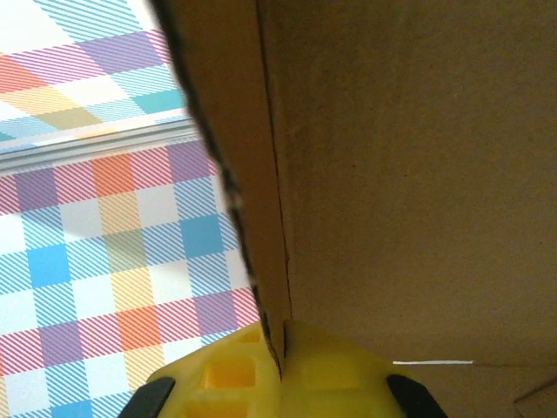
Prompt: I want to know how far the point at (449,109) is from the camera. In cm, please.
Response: 9.8 cm

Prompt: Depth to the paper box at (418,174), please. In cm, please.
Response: 10.8 cm

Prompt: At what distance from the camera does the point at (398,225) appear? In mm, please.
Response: 119 mm

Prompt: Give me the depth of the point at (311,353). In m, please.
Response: 0.073 m

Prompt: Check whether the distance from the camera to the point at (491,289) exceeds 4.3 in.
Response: yes

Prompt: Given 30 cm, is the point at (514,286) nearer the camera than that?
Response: yes

